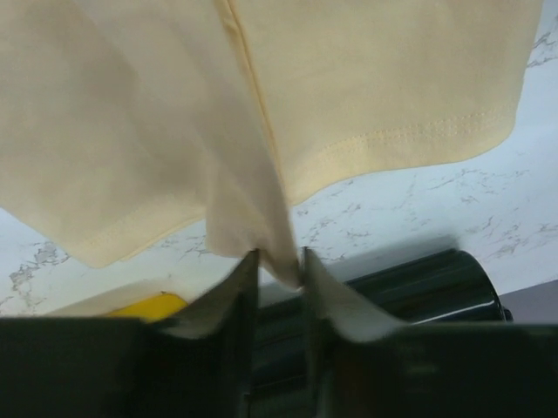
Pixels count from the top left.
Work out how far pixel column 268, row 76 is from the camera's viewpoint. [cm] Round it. 13
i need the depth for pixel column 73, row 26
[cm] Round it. 11
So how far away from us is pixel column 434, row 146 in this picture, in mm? 155
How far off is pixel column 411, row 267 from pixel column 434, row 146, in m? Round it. 0.13
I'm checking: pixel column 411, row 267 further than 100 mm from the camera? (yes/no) Yes
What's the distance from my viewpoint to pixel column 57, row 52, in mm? 117
